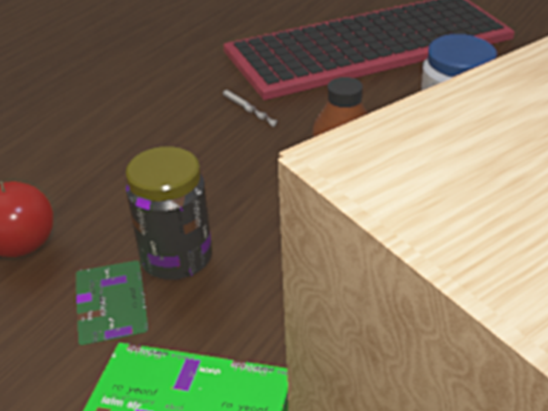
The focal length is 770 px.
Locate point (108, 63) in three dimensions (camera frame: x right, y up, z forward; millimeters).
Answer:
(-204, 176, 977)

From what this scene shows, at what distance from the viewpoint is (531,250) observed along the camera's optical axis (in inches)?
9.51

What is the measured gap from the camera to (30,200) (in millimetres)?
680

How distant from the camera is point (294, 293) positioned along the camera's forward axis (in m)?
0.32

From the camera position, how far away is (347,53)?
94.8cm

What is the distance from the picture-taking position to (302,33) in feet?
3.25

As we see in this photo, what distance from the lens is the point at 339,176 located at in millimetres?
275

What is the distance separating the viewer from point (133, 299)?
66.0 centimetres

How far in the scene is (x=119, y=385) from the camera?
510 millimetres

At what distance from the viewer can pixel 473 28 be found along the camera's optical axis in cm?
99.1
